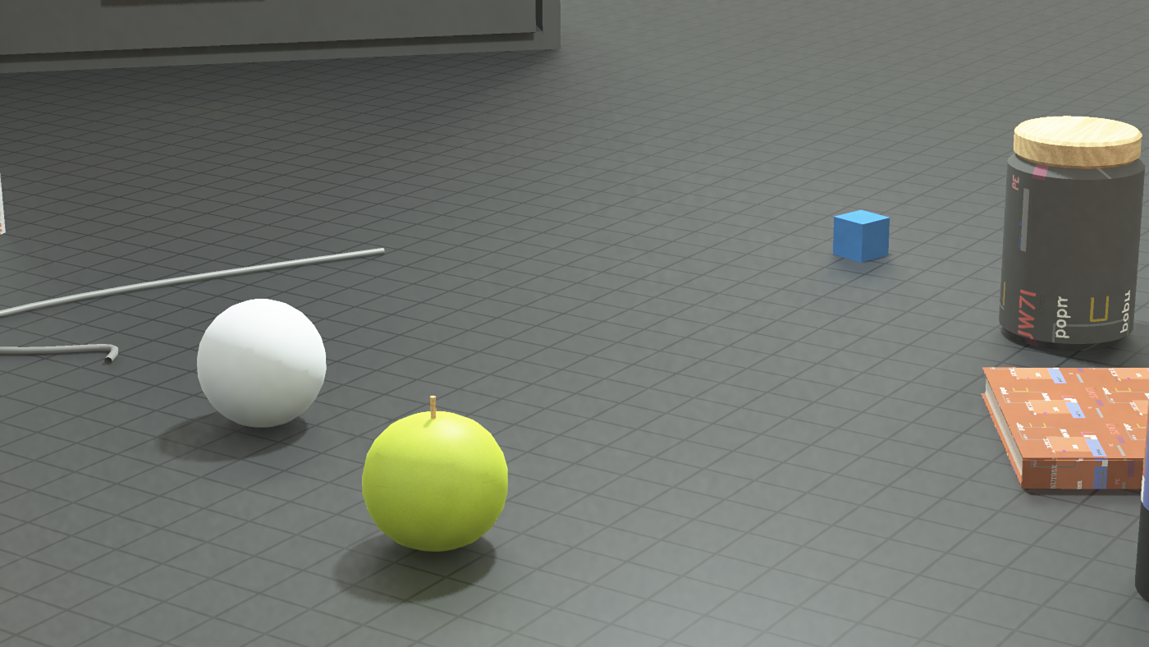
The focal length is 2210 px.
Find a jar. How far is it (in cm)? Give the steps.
Pixel: (1072, 232)
Edge pixels: (1063, 350), (1079, 116)
Size in the image = √((1079 − 1063)² + (350 − 116)²) = 235 px
Actual size ≈ 13.5 cm
Depth = focal length × actual size ÷ size in the image = 2210 × 13.5 ÷ 235 = 127.0 cm
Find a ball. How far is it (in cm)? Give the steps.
Pixel: (261, 363)
Edge pixels: (197, 363), (325, 363)
Size in the image = 325 − 197 = 128 px
Actual size ≈ 6.5 cm
Depth = focal length × actual size ÷ size in the image = 2210 × 6.5 ÷ 128 = 112.2 cm
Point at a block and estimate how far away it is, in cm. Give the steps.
Pixel: (861, 236)
Edge pixels: (833, 235), (888, 237)
Size in the image = √((888 − 833)² + (237 − 235)²) = 55 px
Actual size ≈ 3.6 cm
Depth = focal length × actual size ÷ size in the image = 2210 × 3.6 ÷ 55 = 144.7 cm
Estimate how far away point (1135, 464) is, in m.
1.061
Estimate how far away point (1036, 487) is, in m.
1.066
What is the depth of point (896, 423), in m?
1.153
